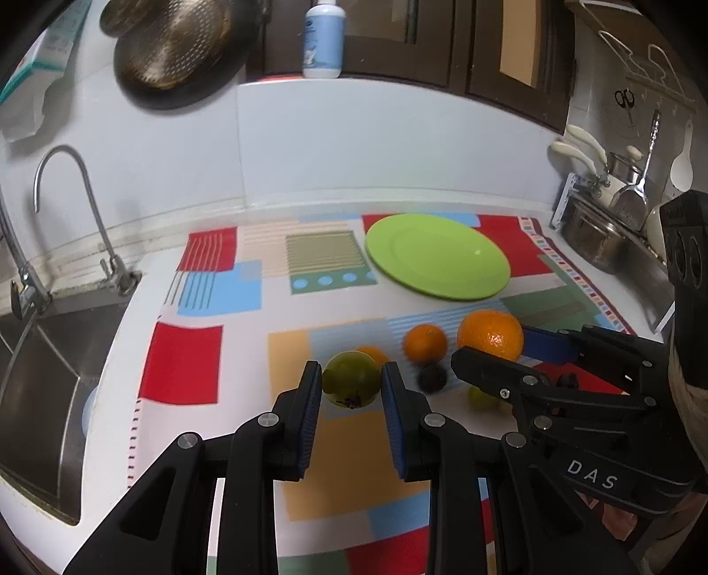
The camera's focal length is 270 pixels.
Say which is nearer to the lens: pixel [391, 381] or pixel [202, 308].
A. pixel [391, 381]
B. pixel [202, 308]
A.
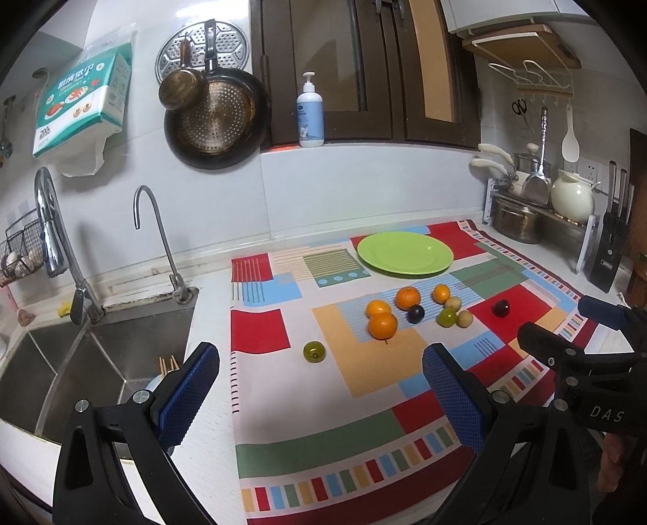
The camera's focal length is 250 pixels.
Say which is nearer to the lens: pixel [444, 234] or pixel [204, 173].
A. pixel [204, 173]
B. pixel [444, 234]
A.
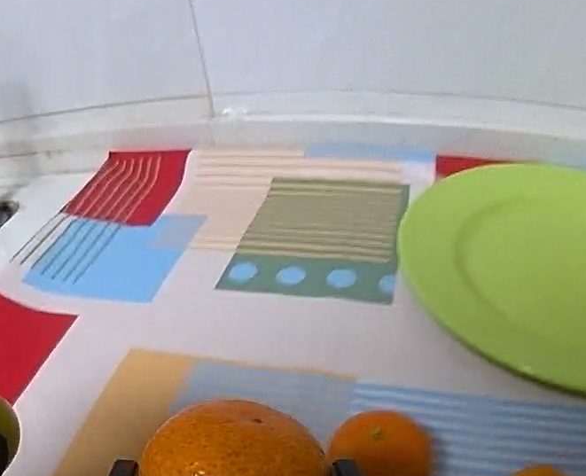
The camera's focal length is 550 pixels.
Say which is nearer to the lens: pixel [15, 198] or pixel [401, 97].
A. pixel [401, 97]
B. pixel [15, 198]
A.
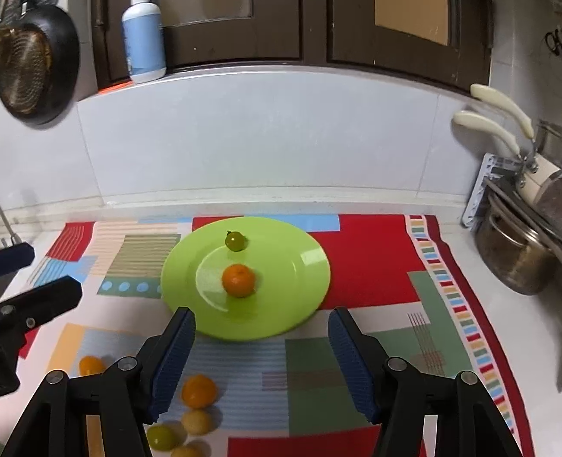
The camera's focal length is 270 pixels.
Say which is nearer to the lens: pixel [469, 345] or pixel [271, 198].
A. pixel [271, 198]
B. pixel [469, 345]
B.
